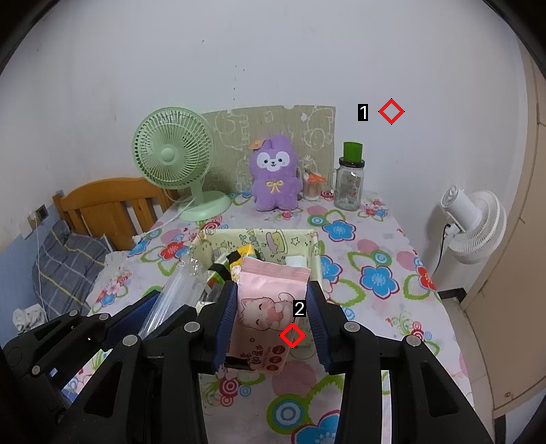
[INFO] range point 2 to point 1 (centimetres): 68.6
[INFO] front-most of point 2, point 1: point 2
